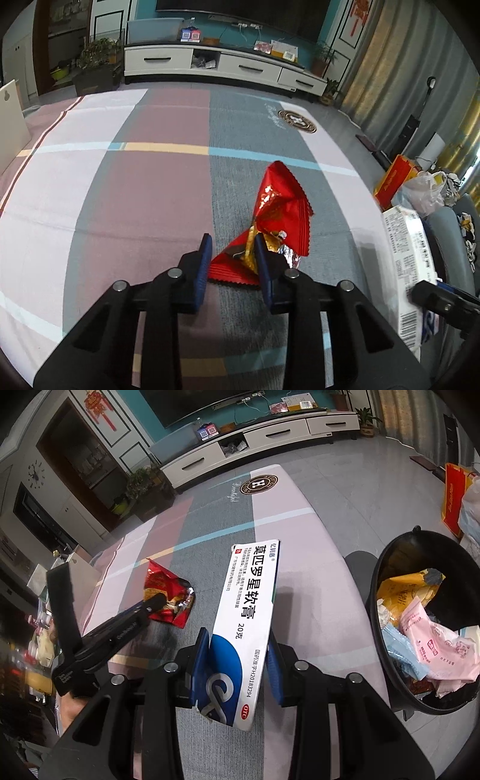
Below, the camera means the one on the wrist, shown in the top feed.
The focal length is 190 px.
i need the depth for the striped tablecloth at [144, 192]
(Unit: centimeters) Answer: 15.5 cm
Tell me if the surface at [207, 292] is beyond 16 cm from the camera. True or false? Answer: false
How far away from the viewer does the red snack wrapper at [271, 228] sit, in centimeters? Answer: 11.7 cm
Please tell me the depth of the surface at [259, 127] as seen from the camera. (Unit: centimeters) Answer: 26.8 cm
